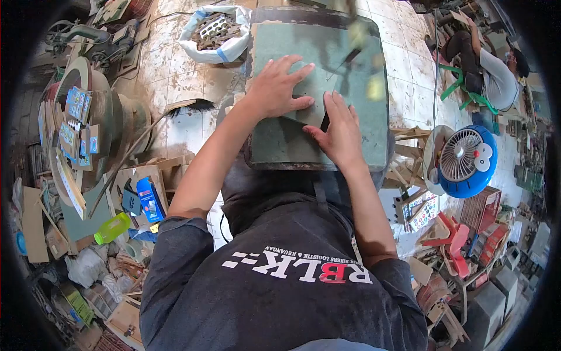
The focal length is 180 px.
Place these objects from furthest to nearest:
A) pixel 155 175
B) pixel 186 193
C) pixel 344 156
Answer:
1. pixel 155 175
2. pixel 344 156
3. pixel 186 193

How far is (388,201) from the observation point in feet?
3.24

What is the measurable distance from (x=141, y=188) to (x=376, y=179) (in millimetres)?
872

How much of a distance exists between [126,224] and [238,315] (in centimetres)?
85.8

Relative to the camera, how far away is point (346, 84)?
0.38 metres

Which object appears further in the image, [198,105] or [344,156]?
[198,105]

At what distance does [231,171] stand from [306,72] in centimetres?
32.6

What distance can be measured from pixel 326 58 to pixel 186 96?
3.236ft

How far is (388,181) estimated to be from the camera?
3.518 feet

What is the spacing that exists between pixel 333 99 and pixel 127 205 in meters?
0.91

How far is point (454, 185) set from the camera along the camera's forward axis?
34.2 centimetres

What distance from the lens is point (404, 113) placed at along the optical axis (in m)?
1.04

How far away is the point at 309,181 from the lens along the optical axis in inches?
18.51

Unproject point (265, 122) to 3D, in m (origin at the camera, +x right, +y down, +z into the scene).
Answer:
(-0.040, -0.128, 0.397)

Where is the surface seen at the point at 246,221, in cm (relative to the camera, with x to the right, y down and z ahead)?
(-9.5, 11.1, 45.6)

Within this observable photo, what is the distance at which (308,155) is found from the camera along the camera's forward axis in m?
0.41

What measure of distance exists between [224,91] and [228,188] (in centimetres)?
77.4

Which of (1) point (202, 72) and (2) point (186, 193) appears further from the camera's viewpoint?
(1) point (202, 72)

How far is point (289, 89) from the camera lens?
1.052 ft

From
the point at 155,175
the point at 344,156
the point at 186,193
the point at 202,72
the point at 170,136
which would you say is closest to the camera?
the point at 186,193

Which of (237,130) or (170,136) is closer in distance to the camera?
(237,130)

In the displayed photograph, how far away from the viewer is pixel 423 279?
1.12 meters

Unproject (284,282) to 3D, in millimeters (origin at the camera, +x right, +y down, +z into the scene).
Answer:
(2, 137, 211)
